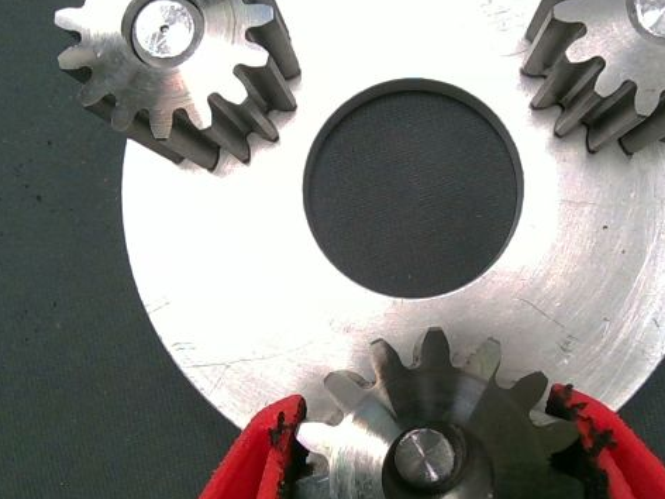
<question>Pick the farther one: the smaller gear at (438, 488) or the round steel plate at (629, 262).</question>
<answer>round steel plate</answer>
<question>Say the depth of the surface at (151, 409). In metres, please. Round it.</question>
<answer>0.14</answer>
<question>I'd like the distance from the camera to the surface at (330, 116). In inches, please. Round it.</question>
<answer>5</answer>
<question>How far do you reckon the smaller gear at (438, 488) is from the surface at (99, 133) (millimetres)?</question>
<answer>120</answer>
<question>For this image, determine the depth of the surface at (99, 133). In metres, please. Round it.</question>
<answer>0.14</answer>
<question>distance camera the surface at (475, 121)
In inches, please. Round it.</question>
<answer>5</answer>
